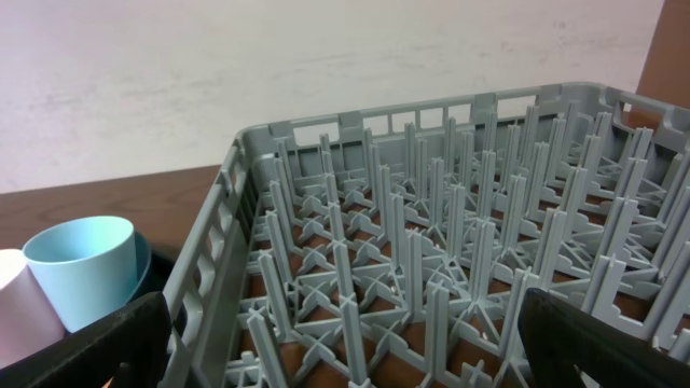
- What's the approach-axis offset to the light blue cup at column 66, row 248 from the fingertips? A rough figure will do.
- 18cm more.
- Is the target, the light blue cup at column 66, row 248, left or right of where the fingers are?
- Left!
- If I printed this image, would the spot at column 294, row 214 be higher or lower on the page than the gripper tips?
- The spot at column 294, row 214 is higher in the image.
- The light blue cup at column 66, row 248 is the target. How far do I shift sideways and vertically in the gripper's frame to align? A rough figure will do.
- Move the gripper 24cm left and 10cm down.
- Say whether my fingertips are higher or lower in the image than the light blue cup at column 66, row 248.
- In the image, the fingertips appear lower than the light blue cup at column 66, row 248.
